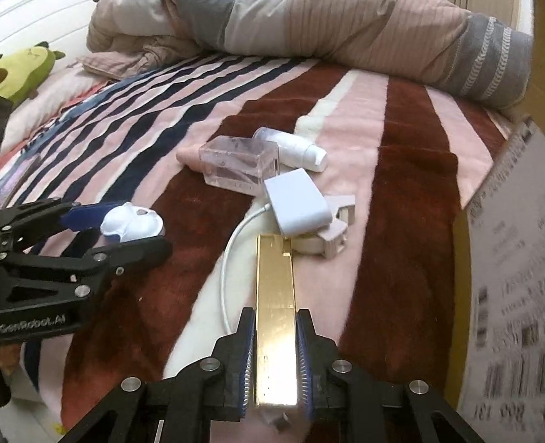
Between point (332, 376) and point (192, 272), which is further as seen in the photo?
point (192, 272)

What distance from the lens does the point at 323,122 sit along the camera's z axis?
237 mm

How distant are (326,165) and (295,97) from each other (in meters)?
0.16

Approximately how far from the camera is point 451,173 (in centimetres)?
17.9

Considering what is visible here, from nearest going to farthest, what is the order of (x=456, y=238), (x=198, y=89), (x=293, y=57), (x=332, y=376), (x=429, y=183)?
(x=332, y=376), (x=456, y=238), (x=429, y=183), (x=198, y=89), (x=293, y=57)

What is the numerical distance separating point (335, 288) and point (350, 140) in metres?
0.14

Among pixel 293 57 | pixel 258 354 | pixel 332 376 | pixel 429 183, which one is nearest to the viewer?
pixel 332 376

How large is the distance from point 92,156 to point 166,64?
478mm

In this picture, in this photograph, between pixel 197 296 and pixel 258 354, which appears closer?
pixel 258 354

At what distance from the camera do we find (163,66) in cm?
56.9

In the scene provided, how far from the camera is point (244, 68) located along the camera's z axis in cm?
46.8

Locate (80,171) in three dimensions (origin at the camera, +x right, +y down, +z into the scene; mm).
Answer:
(-229, -69, 242)

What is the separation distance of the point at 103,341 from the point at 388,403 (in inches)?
5.78

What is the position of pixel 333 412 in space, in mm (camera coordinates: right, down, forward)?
(19, 57, 60)

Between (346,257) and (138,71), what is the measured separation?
0.71 meters

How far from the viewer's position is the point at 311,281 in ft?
0.43

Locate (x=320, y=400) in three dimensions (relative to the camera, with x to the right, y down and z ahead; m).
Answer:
(0.015, 0.054, 0.063)

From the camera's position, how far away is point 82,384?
0.318ft

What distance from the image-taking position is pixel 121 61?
1.698ft

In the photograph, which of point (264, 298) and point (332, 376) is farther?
point (264, 298)

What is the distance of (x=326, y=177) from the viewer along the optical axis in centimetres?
18.5

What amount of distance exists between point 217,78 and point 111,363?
0.47 metres

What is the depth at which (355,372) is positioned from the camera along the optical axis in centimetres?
7.0
